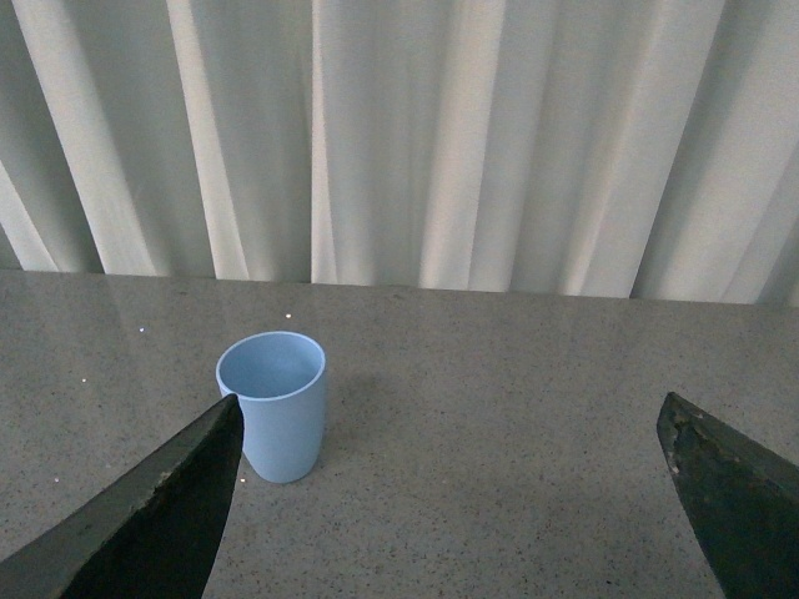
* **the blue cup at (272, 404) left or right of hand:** left
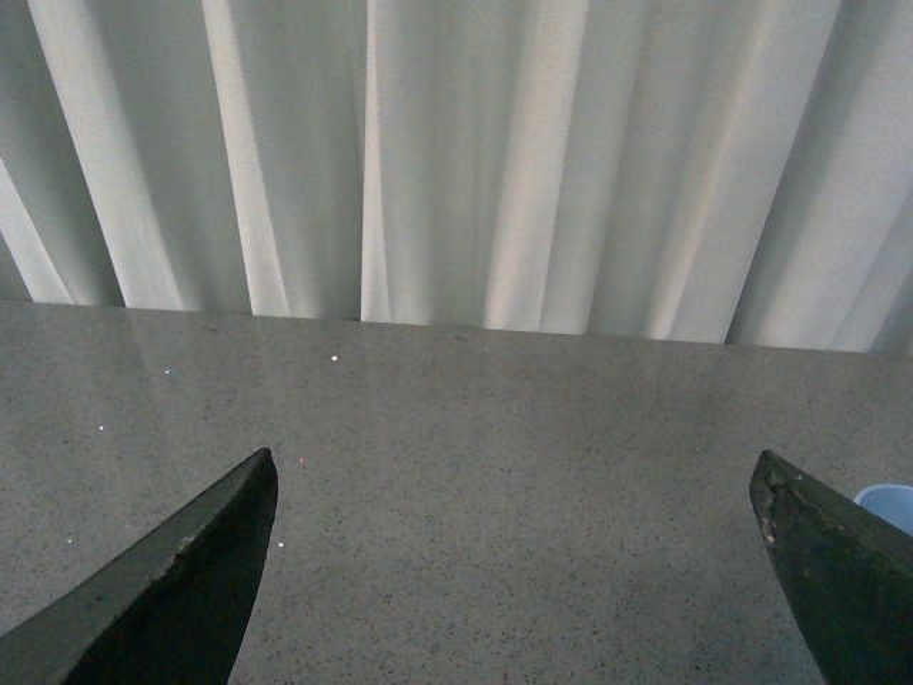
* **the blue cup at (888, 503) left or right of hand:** right
